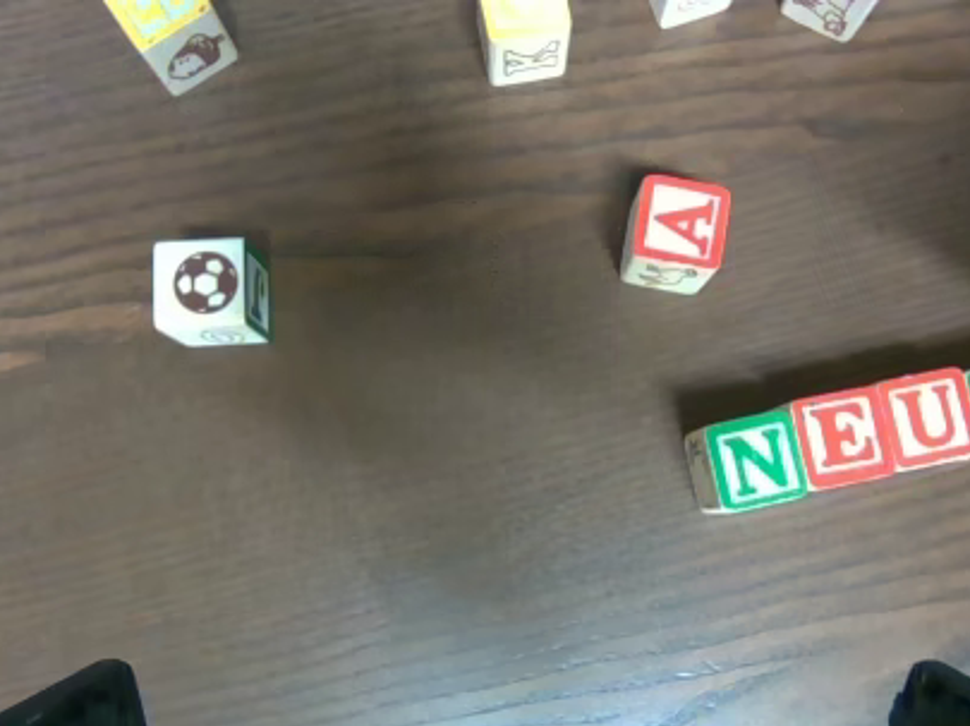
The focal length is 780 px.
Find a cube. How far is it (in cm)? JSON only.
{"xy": [530, 46], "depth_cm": 27.4}
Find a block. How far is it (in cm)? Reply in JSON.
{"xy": [209, 271], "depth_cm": 25.4}
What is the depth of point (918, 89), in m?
0.30
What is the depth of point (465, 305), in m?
0.29
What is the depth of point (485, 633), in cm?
27.4
